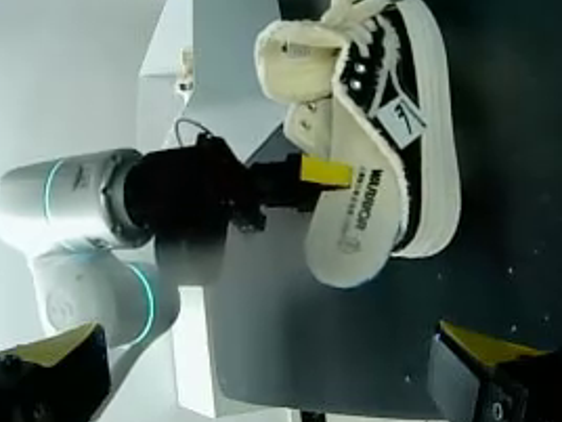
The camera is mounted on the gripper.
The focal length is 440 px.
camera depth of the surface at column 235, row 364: 28.2 inches
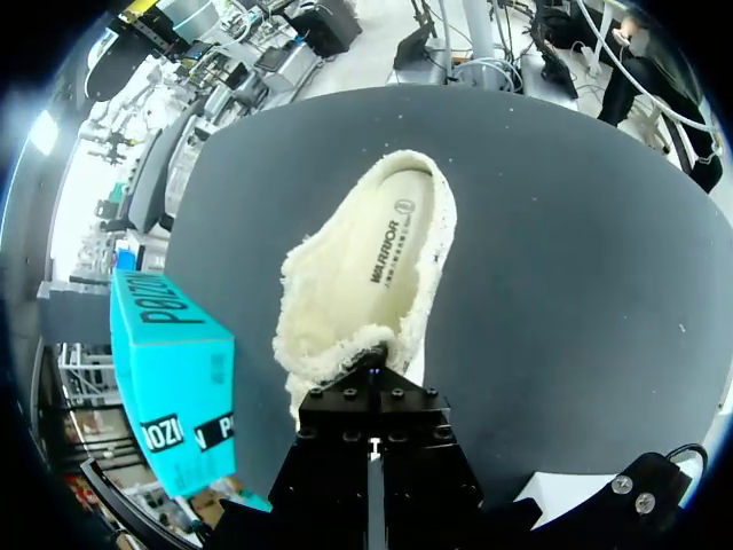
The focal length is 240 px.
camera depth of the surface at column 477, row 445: 6.4 inches
